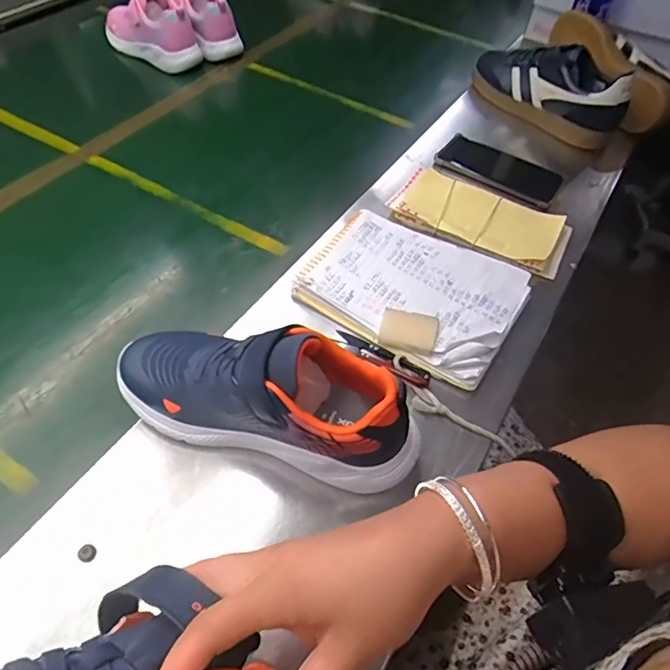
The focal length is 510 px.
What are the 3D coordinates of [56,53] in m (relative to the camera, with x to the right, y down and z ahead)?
(-0.606, -0.611, 1.101)

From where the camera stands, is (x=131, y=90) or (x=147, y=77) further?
(x=131, y=90)

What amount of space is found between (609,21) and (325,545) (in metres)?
0.84

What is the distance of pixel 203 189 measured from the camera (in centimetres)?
92.9

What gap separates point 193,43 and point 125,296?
0.51 m

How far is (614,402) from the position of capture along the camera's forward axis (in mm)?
1631

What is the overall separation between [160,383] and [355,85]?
2.667ft

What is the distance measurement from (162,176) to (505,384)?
0.71 metres

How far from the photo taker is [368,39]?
1061 mm

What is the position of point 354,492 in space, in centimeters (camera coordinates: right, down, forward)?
(1.5, 12.5, 40.0)

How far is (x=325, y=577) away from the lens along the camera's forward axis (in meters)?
0.22

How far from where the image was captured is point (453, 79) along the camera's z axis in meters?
0.86

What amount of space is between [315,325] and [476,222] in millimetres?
238

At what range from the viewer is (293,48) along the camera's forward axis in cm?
116.1

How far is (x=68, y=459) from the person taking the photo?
1.433 ft

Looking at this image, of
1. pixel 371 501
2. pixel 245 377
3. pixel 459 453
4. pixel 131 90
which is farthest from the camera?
pixel 131 90

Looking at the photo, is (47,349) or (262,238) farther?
(262,238)

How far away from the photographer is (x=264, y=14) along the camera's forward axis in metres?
1.14

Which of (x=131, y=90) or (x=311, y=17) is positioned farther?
(x=131, y=90)

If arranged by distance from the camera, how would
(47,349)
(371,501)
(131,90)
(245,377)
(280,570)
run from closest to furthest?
(280,570) → (245,377) → (371,501) → (47,349) → (131,90)

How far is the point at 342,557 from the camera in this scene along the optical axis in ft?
0.74

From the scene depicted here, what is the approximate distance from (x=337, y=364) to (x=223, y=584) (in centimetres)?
19.3

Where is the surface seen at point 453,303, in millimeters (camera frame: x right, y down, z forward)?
(122, -32, 519)
